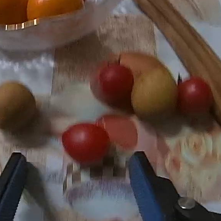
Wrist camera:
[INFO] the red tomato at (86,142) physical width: 2.3 centimeters
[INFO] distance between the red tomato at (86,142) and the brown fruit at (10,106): 4.0 centimeters
